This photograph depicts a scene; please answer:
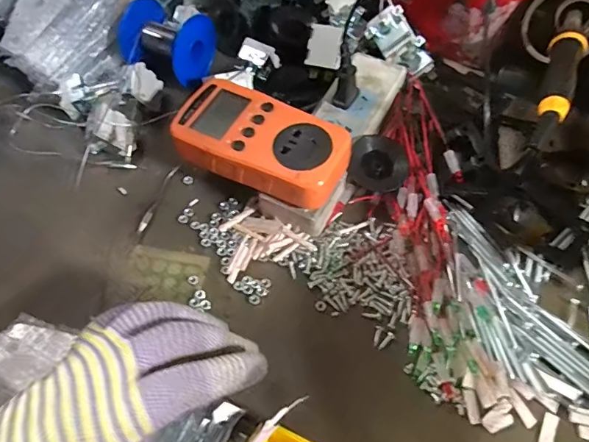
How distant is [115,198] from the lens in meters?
0.363

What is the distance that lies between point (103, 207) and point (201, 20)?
0.631 feet

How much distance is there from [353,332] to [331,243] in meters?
0.068

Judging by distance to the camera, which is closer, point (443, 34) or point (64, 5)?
point (64, 5)

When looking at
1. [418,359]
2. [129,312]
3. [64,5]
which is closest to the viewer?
[129,312]

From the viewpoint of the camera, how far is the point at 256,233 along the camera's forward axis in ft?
1.122

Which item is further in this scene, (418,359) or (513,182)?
(513,182)

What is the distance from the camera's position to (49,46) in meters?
0.380

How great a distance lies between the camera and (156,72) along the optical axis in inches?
16.43

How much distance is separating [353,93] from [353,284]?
16.4 cm

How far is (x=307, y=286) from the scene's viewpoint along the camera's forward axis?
1.056 ft

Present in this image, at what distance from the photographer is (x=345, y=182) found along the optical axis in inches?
13.86

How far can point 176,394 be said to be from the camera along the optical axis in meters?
0.208

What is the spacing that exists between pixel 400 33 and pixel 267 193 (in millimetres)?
191

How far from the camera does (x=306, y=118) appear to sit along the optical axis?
0.317 metres

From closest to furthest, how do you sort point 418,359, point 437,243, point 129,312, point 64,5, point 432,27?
point 129,312
point 418,359
point 437,243
point 64,5
point 432,27

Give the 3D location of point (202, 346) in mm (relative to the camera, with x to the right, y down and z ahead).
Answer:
(-49, 67, 231)

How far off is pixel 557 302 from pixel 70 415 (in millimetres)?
319

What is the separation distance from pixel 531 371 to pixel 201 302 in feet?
0.750

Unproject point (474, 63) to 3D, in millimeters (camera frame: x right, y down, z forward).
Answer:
(178, -155, 428)

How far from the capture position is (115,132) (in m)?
0.365

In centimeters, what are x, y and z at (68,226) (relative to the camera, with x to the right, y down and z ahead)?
(-18.0, 0.4, 34.3)

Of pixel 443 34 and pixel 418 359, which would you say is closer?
pixel 418 359
